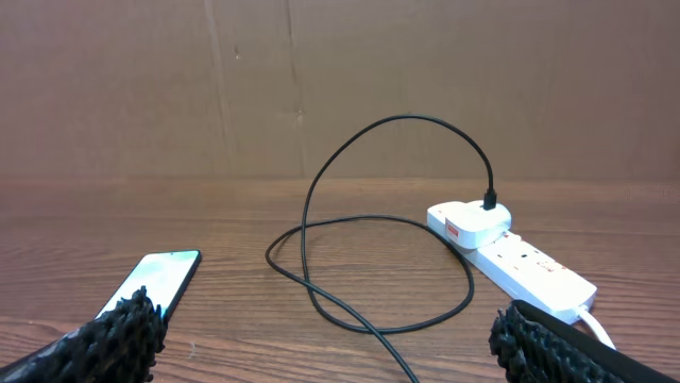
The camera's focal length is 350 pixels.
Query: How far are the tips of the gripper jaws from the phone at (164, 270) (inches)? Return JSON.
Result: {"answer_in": 14.9}
